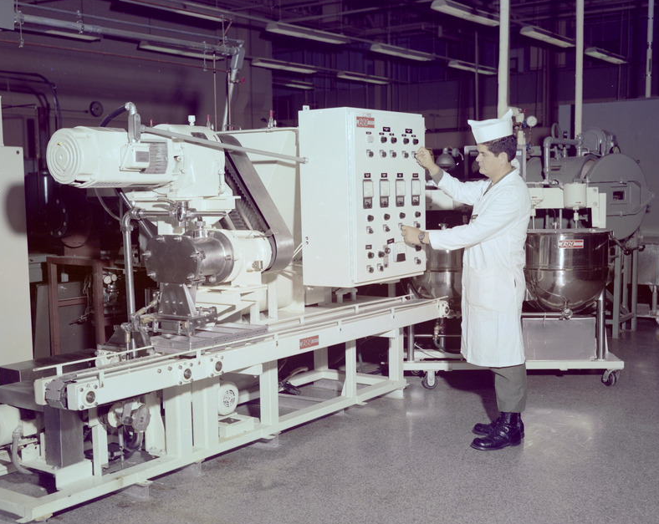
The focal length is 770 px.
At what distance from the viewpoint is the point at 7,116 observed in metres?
9.08

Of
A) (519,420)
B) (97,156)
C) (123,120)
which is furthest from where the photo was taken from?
(123,120)

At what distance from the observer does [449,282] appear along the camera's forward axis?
15.3ft

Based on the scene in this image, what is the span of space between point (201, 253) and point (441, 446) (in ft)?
4.82

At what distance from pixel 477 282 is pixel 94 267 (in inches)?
94.3

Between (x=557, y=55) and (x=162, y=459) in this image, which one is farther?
(x=557, y=55)

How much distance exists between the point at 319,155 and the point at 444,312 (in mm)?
1356

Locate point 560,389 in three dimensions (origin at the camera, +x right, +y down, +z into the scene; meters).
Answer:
(1.40, 0.77, 4.63)

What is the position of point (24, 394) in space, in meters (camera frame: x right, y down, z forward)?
(-1.21, 0.52, 3.09)

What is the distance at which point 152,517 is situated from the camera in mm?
2916

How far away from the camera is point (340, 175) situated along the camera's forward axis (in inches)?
141

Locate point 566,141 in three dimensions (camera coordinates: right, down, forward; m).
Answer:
(1.94, -0.98, 6.32)

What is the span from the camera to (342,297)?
4600mm

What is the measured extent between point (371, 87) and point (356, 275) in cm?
1453

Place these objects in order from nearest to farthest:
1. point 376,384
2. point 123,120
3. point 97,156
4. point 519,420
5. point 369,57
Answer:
1. point 97,156
2. point 519,420
3. point 376,384
4. point 123,120
5. point 369,57

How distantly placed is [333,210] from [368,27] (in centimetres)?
1015

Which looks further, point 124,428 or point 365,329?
point 365,329

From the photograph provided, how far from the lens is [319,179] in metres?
3.64

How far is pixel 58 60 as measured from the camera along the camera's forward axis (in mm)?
9663

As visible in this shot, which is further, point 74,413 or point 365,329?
point 365,329

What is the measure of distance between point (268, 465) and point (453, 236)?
135 centimetres

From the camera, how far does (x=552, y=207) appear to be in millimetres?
4871

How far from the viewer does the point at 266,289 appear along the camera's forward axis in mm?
3814
